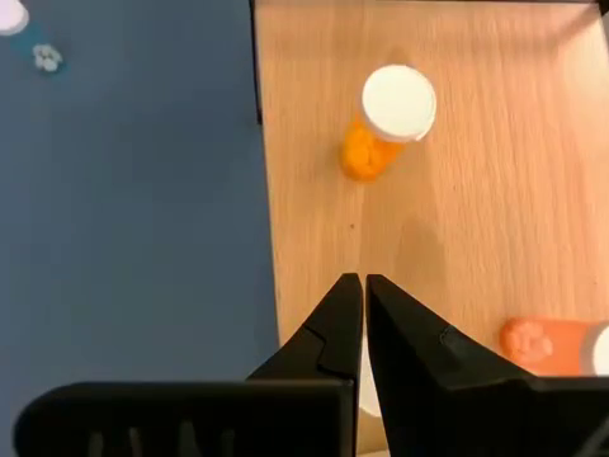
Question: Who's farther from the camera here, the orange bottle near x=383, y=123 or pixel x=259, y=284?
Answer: pixel x=259, y=284

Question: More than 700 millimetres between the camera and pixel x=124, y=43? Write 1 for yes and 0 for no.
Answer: 0

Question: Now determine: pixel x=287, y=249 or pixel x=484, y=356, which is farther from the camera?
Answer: pixel x=287, y=249

